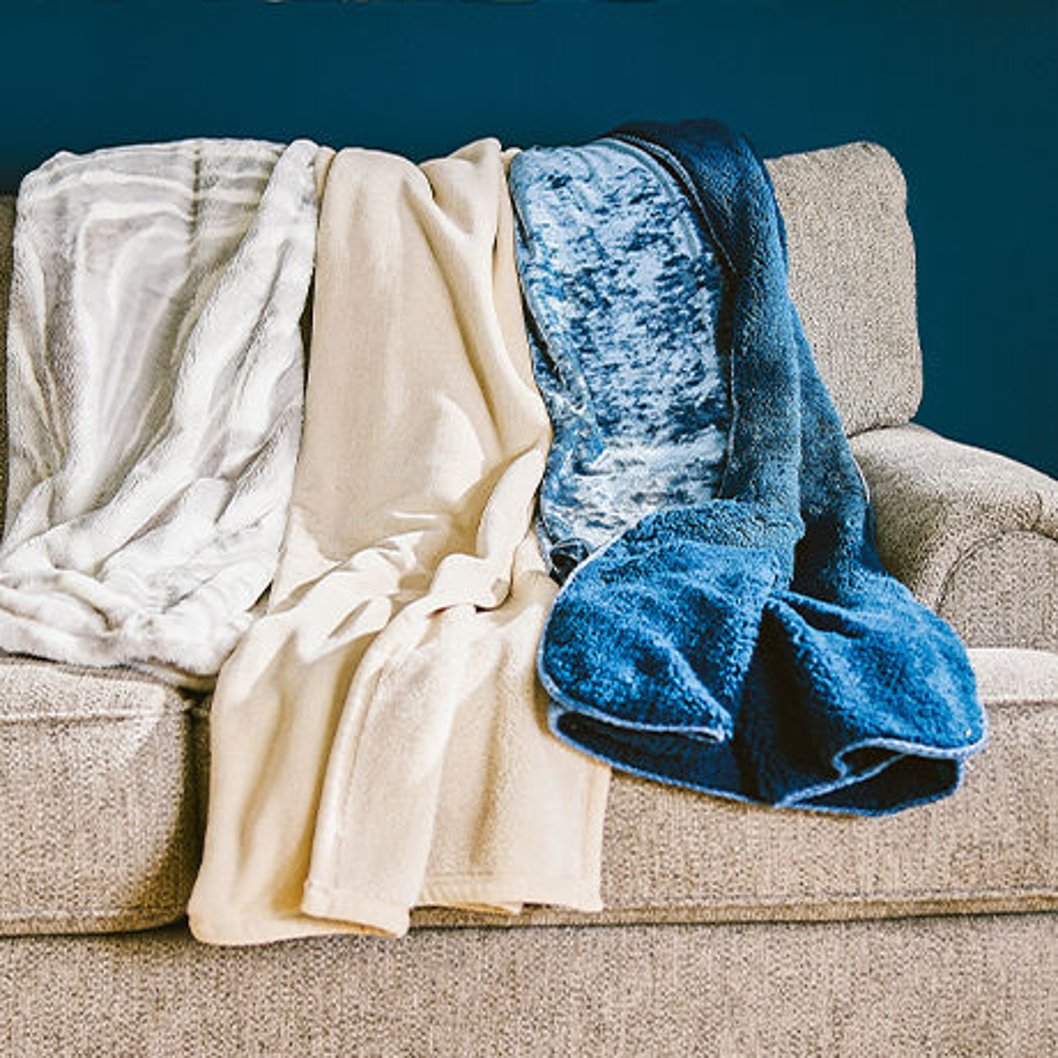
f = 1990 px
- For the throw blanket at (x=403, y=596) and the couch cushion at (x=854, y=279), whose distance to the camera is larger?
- The couch cushion.
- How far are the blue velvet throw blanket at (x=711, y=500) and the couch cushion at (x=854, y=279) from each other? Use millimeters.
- 455 millimeters.
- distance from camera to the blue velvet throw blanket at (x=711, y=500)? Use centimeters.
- 235.0 centimeters.
